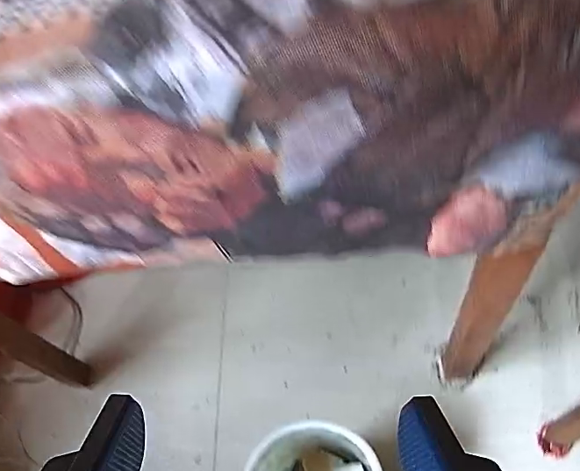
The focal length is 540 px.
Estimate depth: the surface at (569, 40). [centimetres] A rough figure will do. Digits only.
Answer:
21
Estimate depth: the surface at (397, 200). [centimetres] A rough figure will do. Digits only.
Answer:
33
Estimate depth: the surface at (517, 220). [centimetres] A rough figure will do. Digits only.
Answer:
34
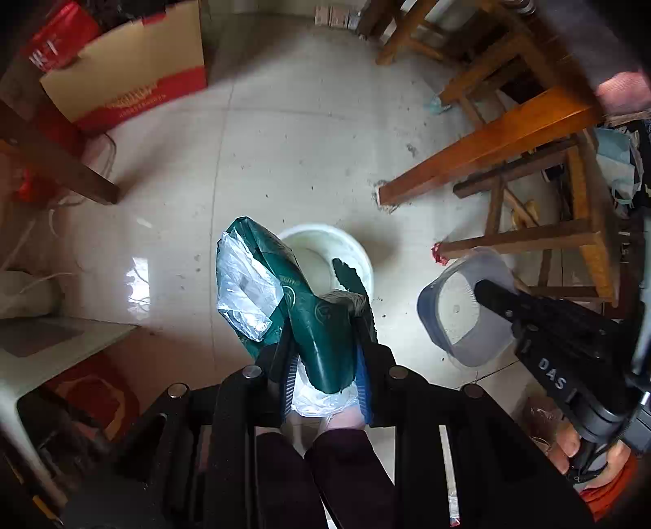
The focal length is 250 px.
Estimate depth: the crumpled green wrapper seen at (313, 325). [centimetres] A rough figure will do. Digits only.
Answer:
10
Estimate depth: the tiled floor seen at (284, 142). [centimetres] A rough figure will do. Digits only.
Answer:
53
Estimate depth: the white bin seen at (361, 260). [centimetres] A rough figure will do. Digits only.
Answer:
39
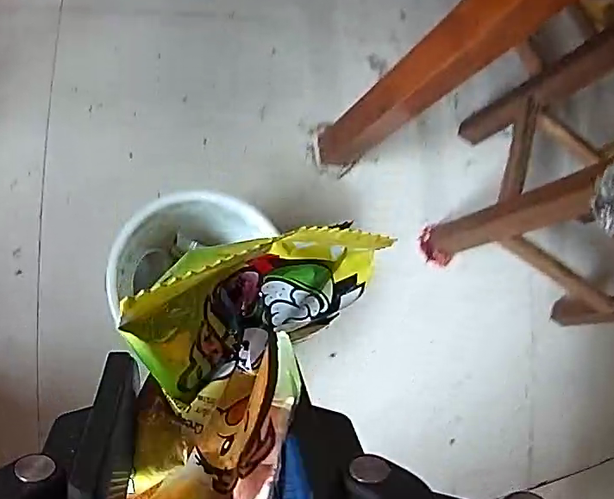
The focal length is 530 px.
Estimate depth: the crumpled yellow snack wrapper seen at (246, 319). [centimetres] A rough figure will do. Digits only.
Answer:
11
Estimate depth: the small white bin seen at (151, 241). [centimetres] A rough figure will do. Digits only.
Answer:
54
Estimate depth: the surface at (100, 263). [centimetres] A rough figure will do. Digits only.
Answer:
64
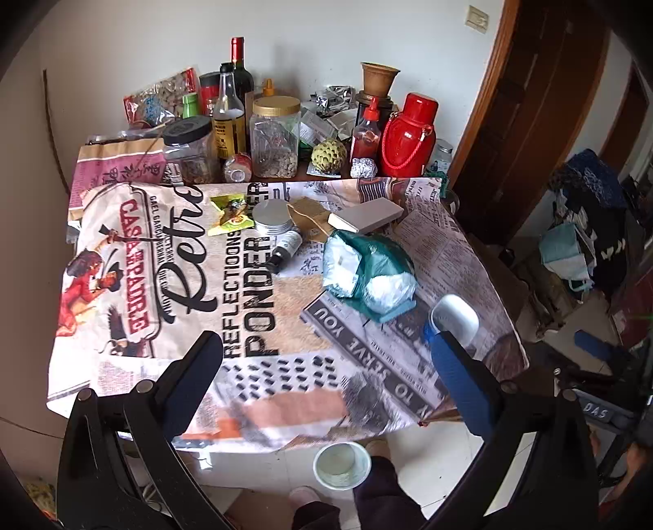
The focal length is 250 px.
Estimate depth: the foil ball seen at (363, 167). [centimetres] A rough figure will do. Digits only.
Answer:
45
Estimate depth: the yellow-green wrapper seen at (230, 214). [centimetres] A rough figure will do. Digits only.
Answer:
39
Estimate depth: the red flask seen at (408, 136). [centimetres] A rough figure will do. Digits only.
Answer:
42
